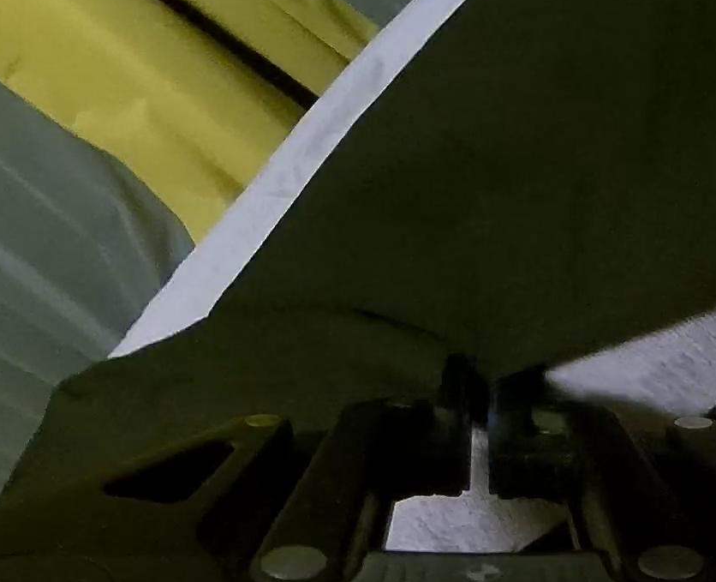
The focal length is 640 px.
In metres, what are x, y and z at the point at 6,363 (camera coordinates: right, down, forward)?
(-0.783, 0.170, 1.252)

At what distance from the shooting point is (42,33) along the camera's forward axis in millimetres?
815

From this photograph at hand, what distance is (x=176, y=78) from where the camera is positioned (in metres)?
0.880

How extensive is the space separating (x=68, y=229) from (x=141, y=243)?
14.0 centimetres

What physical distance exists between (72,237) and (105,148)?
19.8 centimetres

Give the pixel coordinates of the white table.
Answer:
(319, 151)

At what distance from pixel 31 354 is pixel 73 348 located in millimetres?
108

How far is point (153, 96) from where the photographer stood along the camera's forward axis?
89.7cm

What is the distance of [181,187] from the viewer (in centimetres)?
100.8

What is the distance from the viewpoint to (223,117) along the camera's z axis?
0.926 metres

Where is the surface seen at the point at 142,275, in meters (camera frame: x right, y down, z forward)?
(-0.400, -0.021, 1.135)

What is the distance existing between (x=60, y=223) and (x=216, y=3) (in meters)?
0.467

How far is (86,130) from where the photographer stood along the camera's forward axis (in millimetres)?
930

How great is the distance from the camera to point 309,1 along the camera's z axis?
0.932 meters

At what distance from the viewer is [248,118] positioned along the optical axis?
932 millimetres
